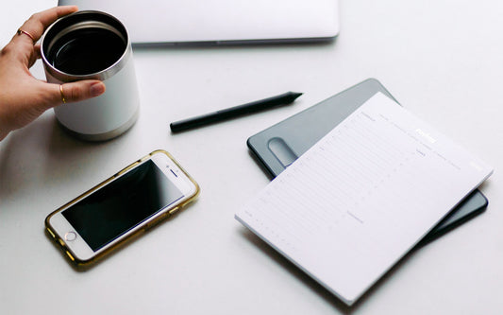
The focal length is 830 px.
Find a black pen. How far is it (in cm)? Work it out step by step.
Location: (234, 112)
Opposite edges: (171, 128), (301, 94)
Span in pixels = √((301 - 171)² + (128 - 94)²) = 134 px
True span ≈ 13.0 cm
Depth = focal length · true span / span in pixels = 830 · 13.0 / 134 = 80.5 cm
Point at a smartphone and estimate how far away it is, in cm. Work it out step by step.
Location: (121, 207)
Opposite edges: (57, 241), (185, 171)
Span in pixels = √((185 - 57)² + (241 - 171)²) = 146 px
True span ≈ 13.0 cm
Depth = focal length · true span / span in pixels = 830 · 13.0 / 146 = 73.9 cm
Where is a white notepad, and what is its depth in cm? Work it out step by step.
Location: (362, 197)
Opposite edges: (274, 246), (457, 146)
Span in pixels = √((457 - 274)² + (246 - 146)²) = 209 px
True span ≈ 18.7 cm
Depth = focal length · true span / span in pixels = 830 · 18.7 / 209 = 74.3 cm
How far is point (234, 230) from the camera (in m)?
0.745
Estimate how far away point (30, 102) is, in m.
0.728
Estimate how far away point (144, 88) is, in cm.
82.7
